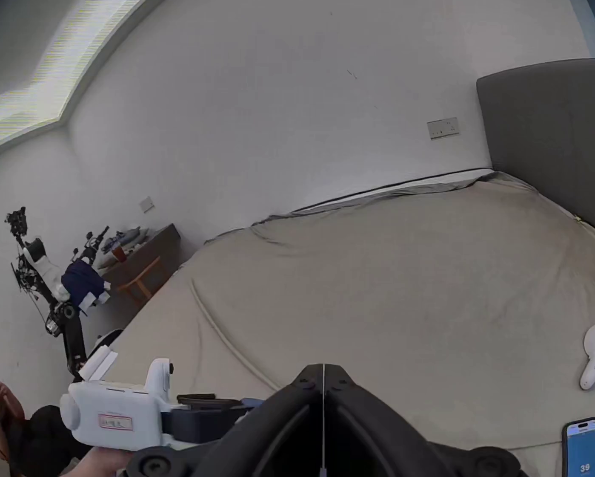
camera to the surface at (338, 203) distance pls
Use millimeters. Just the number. 1304
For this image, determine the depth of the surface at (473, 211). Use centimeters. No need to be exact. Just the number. 72
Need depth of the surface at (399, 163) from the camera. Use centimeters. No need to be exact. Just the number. 125
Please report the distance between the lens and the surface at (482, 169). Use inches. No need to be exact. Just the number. 42
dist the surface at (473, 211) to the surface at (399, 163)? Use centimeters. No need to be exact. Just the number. 62
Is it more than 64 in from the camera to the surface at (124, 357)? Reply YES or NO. NO.
